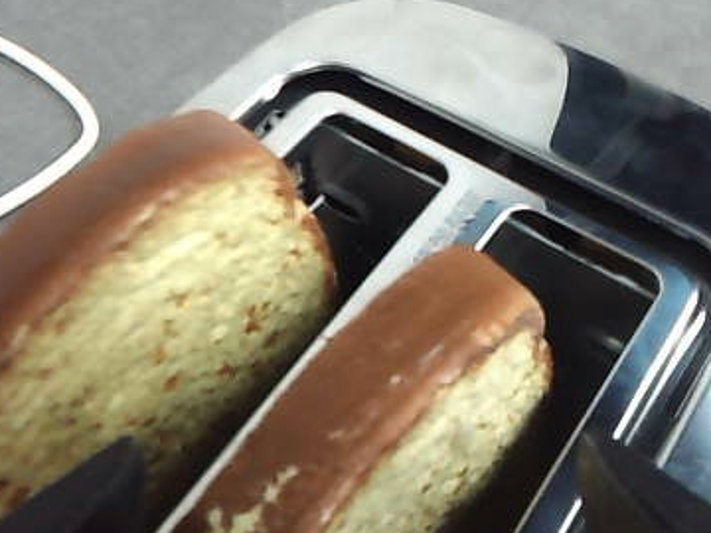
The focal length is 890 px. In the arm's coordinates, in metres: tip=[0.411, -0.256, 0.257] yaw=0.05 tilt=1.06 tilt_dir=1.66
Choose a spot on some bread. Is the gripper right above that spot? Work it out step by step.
Bread: at (350, 528)
Going straight down, the gripper lands at: (373, 466)
Error right in the picture ≈ -0.003 m
Error up in the picture ≈ -0.007 m
Picture right, in the arm's axes = (cos(yaw), sin(yaw)) = (cos(0.05), sin(0.05)) = (0.999, 0.050)
Picture up, in the arm's axes = (-sin(yaw), cos(yaw)) = (-0.050, 0.999)
Move = error right * picture right + error up * picture up = -0.003 * (0.999, 0.050) + (-0.007) * (-0.050, 0.999) = (-0.003, -0.007) m
Goal = tip + move = (0.411, -0.256) + (-0.003, -0.007) = (0.408, -0.263) m
Length of the move = sqrt((-0.003)^2 + (-0.007)^2) = 0.008 m
Lined up (within 0.02 m)? 0.008 < 0.02, so yes
